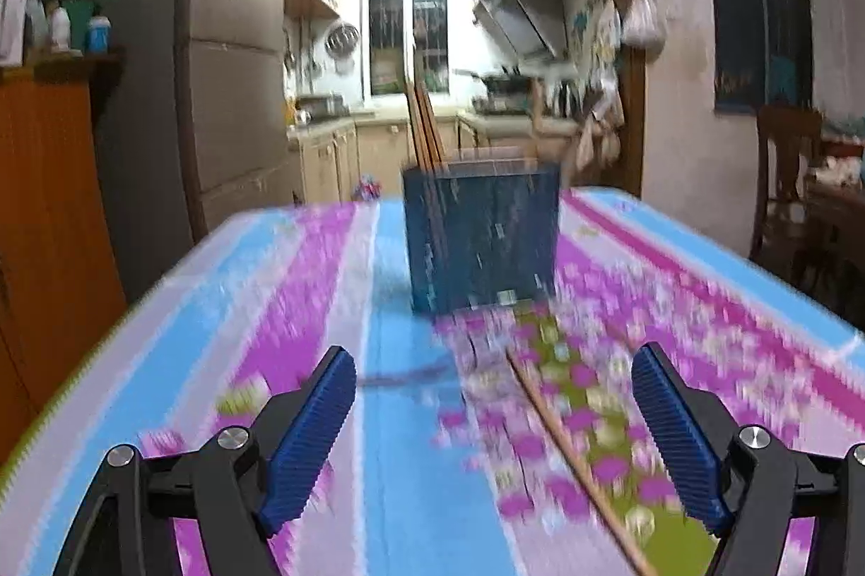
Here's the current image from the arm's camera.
30 cm: is the blue square utensil holder wider than that? (yes/no)
Answer: No.
Depth-wise, which is further back, the blue square utensil holder or the striped tablecloth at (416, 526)?
Answer: The blue square utensil holder.
